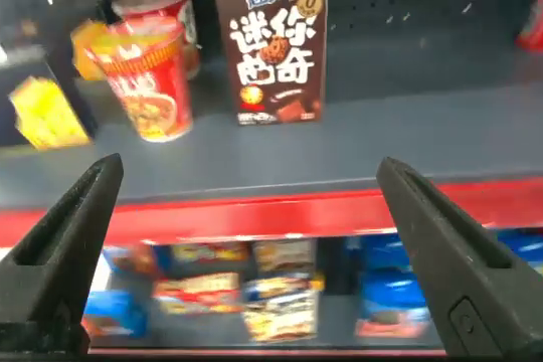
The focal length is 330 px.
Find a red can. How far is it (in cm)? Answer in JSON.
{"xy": [136, 53], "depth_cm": 26.5}
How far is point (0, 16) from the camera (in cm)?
39.6
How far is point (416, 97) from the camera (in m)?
0.338
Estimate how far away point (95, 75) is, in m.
0.436
